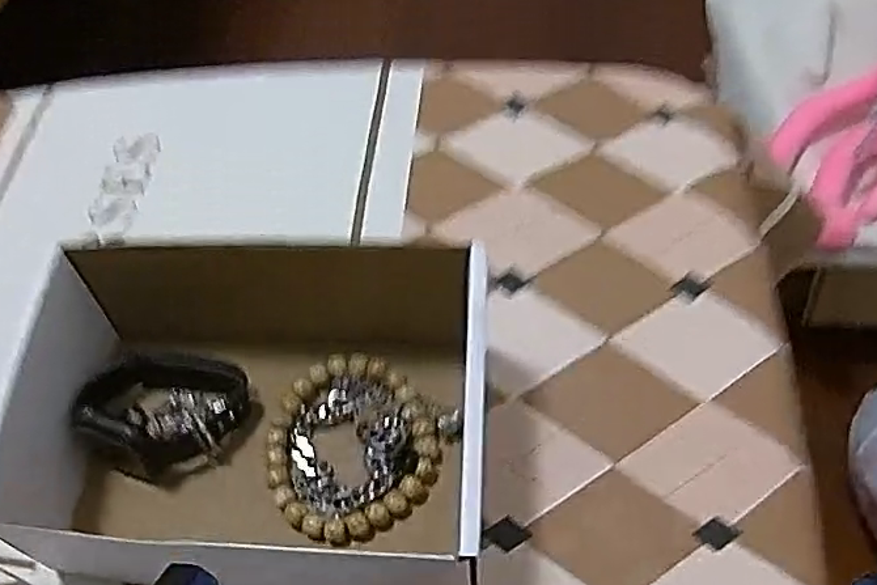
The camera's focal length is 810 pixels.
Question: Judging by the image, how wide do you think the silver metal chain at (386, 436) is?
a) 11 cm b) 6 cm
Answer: b

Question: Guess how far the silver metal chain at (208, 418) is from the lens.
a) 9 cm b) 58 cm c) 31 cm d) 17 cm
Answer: c

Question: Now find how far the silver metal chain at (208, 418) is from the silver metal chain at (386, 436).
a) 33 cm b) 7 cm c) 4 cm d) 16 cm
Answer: b

